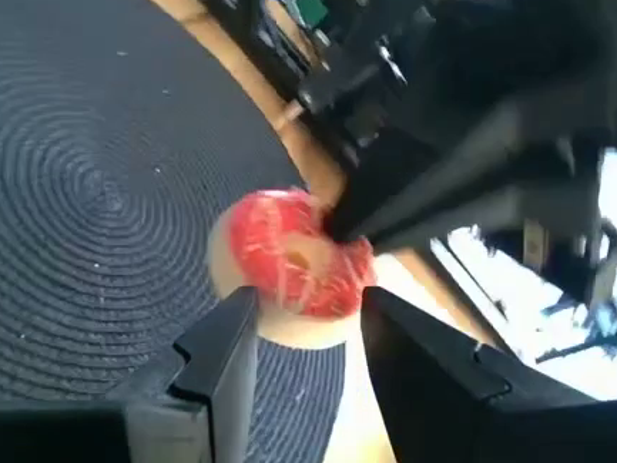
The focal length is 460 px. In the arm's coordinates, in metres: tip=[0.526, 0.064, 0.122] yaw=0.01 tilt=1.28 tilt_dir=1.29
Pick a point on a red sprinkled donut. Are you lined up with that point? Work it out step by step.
Red sprinkled donut: at (272, 214)
Spot straight below the gripper: (294, 318)
Offset right in the picture ~ -0.010 m
Offset up in the picture ~ 0.028 m
Picture right, in the arm's axes = (cos(yaw), sin(yaw)) = (cos(0.01), sin(0.01)) = (1.000, 0.010)
Picture up, in the arm's axes = (-sin(yaw), cos(yaw)) = (-0.010, 1.000)
Move = offset right * picture right + offset up * picture up = -0.010 * (1.000, 0.010) + 0.028 * (-0.010, 1.000) = (-0.010, 0.028) m
Goal = tip + move = (0.526, 0.064) + (-0.010, 0.028) = (0.516, 0.092) m
Length of the move = sqrt((-0.010)**2 + 0.028**2) = 0.030 m
Lined up (within 0.02 m)? 0.030 >= 0.02, so no
